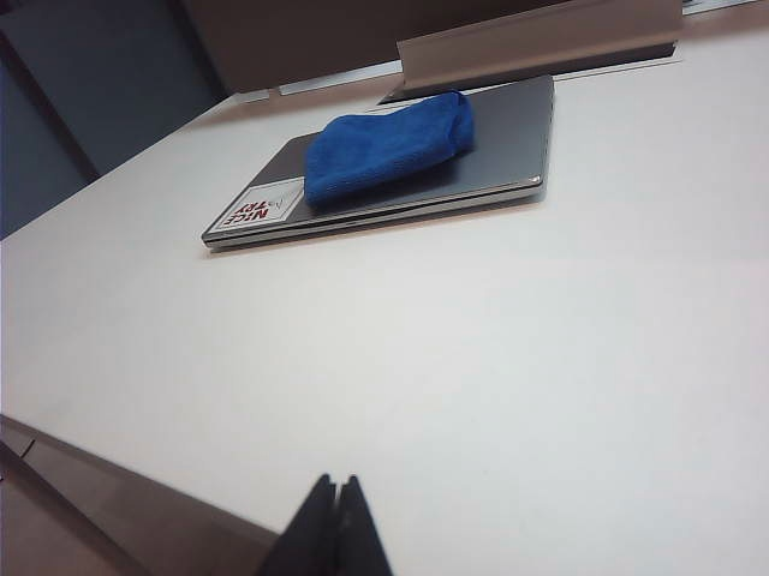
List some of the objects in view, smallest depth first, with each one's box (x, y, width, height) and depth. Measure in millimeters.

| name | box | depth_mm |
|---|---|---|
| gray laptop | [202, 76, 351, 171] | 443 |
| blue cloth | [304, 92, 169, 114] | 498 |

